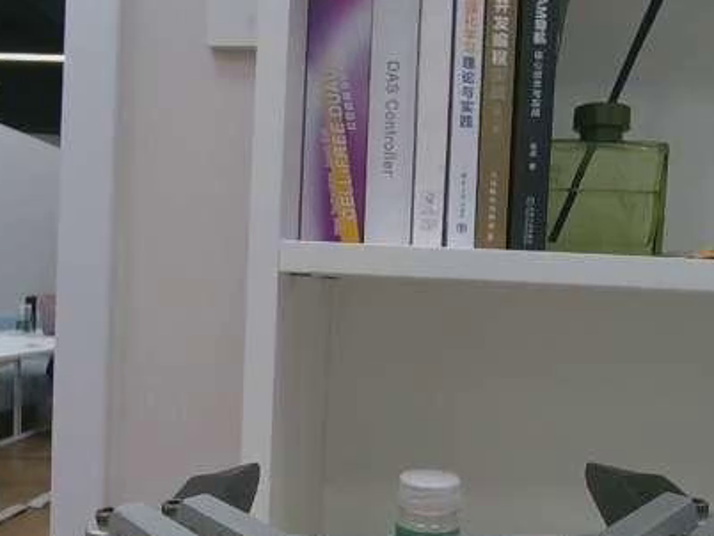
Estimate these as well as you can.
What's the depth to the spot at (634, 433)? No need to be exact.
From where the picture was taken, the spot at (634, 433) is about 62 centimetres away.

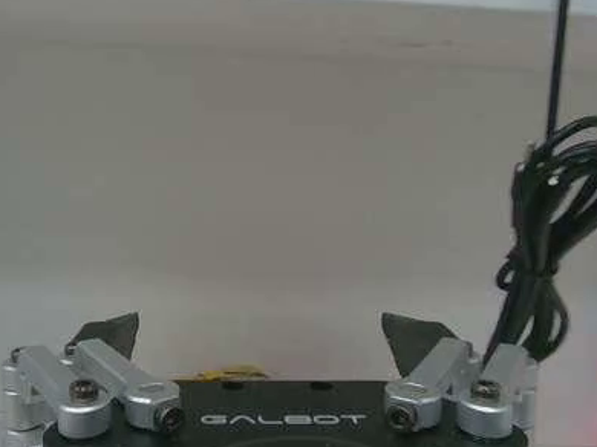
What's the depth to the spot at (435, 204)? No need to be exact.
From where the picture was taken, the spot at (435, 204) is about 51 centimetres away.

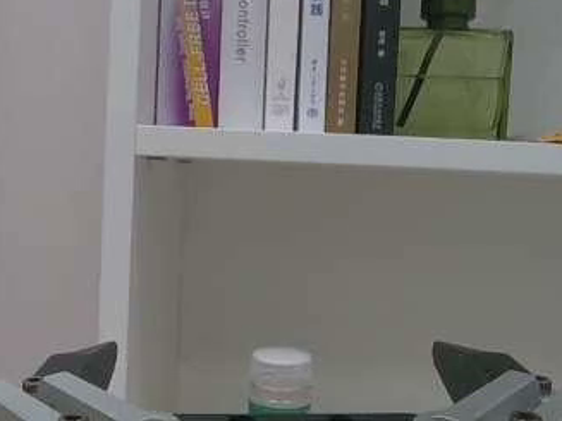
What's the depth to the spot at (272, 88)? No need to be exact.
From where the picture was taken, the spot at (272, 88) is about 45 centimetres away.

